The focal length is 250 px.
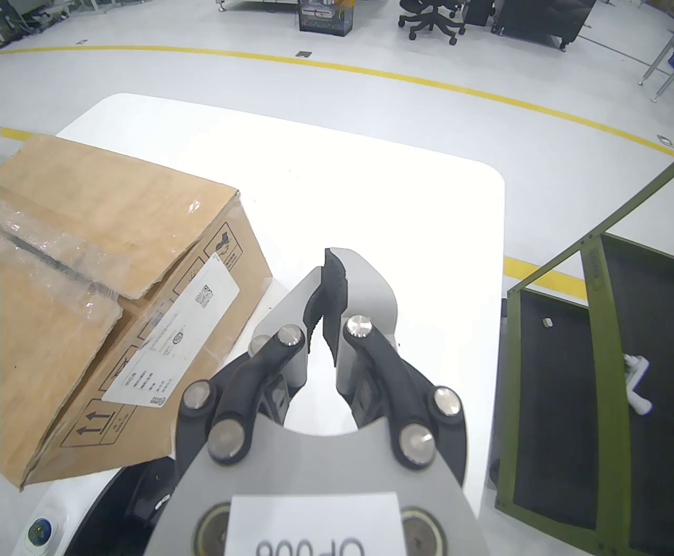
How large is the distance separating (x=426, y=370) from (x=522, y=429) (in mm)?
640

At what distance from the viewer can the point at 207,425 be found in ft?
0.21

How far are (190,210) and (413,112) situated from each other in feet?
5.99

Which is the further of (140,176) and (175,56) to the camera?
(175,56)

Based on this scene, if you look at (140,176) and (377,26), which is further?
(377,26)

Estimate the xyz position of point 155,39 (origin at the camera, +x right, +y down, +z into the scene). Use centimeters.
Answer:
(-167.6, -228.3, 230.7)

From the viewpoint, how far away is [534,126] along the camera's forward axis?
1.52 metres

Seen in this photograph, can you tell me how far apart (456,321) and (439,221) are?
0.17 meters

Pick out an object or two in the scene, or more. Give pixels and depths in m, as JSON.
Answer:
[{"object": "box", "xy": [105, 252], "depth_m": 0.189}, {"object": "white label", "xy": [174, 337], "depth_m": 0.205}]

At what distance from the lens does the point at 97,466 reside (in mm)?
168

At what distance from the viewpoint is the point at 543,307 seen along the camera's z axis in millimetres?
819

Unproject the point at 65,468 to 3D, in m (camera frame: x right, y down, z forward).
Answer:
(-0.164, 0.127, 0.143)

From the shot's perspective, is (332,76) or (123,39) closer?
(332,76)

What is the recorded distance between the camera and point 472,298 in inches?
13.19

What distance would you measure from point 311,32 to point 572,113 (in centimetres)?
227.7

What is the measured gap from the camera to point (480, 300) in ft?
1.09

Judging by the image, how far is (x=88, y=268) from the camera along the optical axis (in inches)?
7.22

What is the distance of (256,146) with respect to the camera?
1.664 feet
